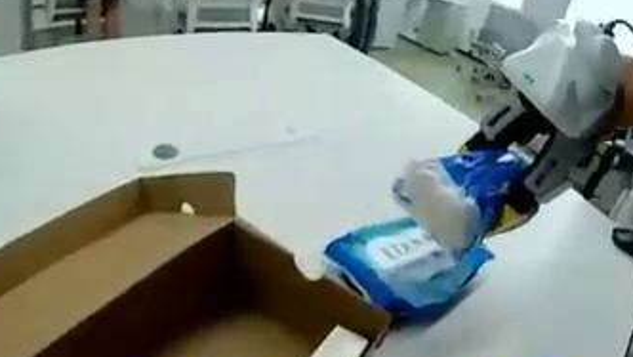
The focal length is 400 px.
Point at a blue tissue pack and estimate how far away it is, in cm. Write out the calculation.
Location: (387, 260)
Edges: (336, 240), (460, 290)
Size in pixels = sqrt((460 - 336)^2 + (290 - 240)^2) = 134 px
True size: about 14.1 cm
Distance = focal length * true size / size in pixels = 400 * 14.1 / 134 = 42.1 cm
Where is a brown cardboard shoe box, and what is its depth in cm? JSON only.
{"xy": [142, 287], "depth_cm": 25.0}
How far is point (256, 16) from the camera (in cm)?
251.2
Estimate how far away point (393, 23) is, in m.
4.087
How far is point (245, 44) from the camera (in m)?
0.974
